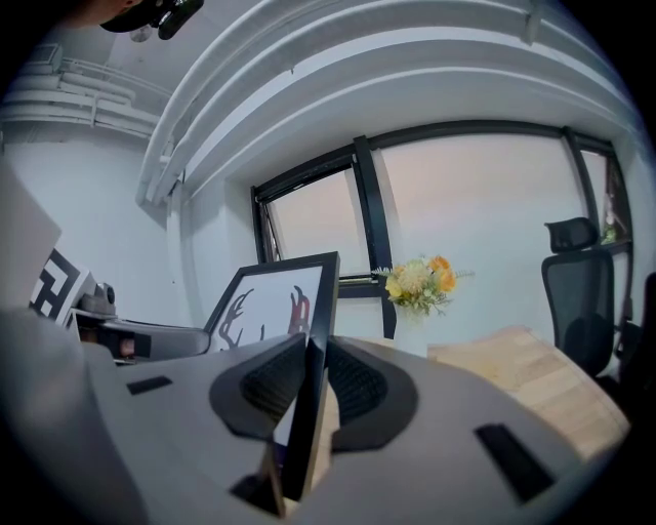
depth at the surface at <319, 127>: 66.2 centimeters
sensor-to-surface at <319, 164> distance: 90.8 centimeters
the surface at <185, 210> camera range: 121.1 centimeters
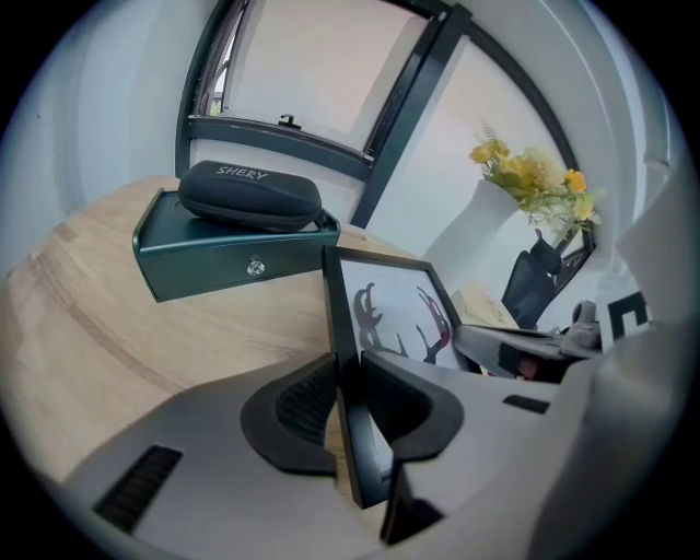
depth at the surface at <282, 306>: 18.5 centimeters
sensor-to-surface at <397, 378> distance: 6.9 centimeters
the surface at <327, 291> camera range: 12.9 centimeters
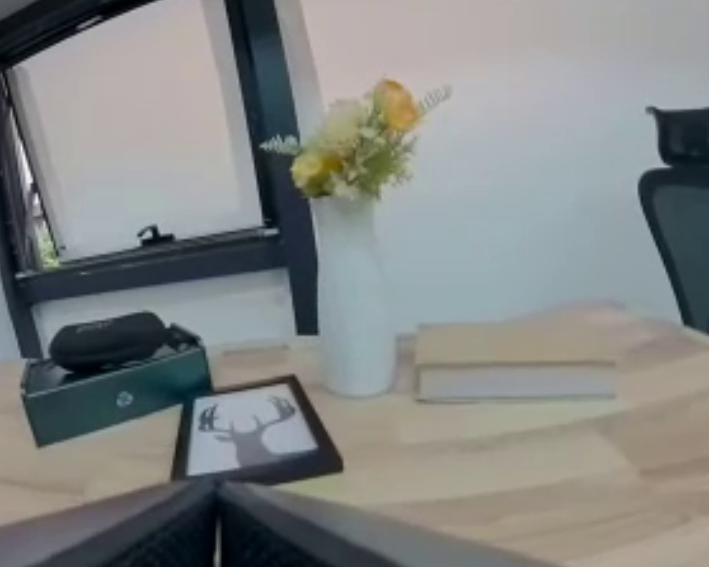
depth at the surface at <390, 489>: 28.8 centimeters
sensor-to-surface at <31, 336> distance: 89.4 centimeters
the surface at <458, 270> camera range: 103.6 centimeters
